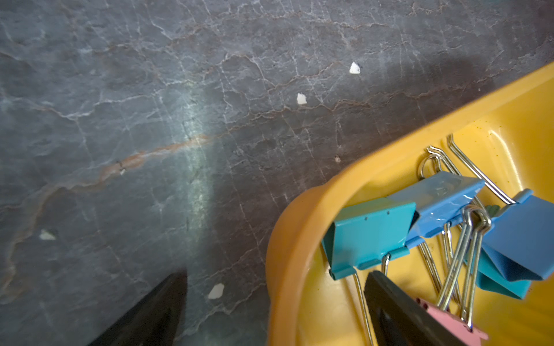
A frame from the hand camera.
**Which way, left or right, should the blue clip at (368, 229) be pushed, as seen from the camera, to bring it to the middle of the picture?**
left

**Which way should the gripper move sideways to bump into the blue clip at (368, 229), right or left, from the camera's view?**
right

**Gust hitting the pink clip at (451, 321) on its outward-facing side: would it move left or right in the photo?**
left

